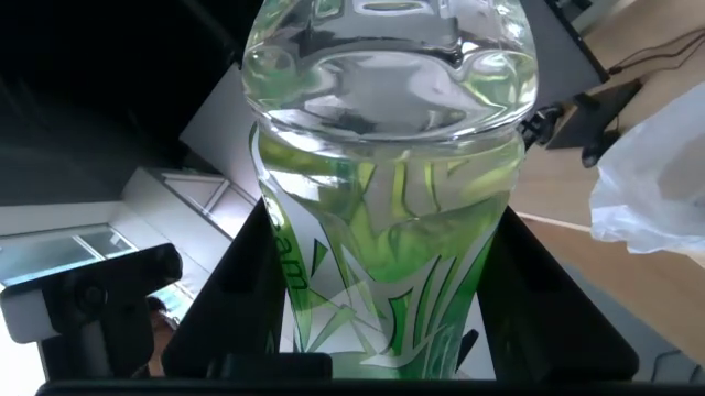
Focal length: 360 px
How far is it from pixel (617, 162) over to pixel (674, 184), in millimeters? Answer: roughly 69 mm
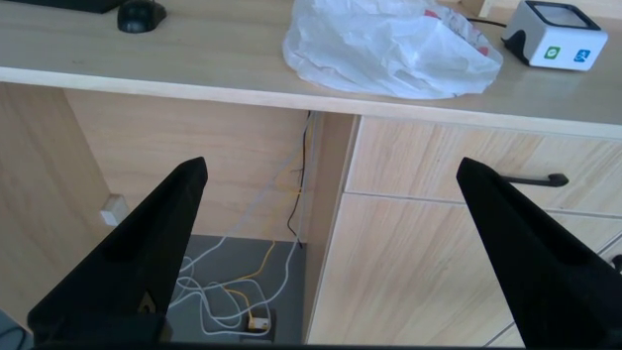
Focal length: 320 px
How far is it from pixel (82, 52) over to pixel (401, 218), in millimeters? Answer: roughly 487 mm
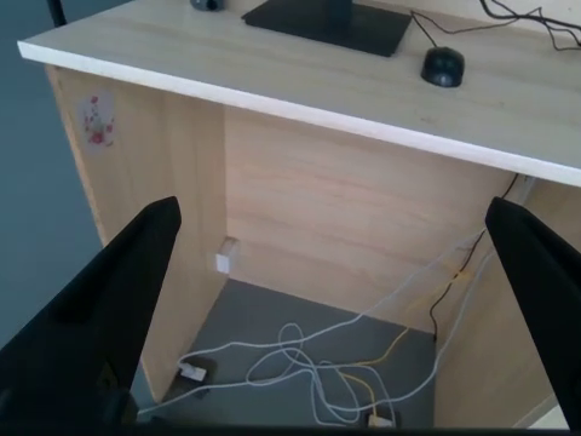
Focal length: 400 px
How far is it from pixel (136, 183) over to pixel (279, 239), in millimeters? Answer: roughly 589 mm
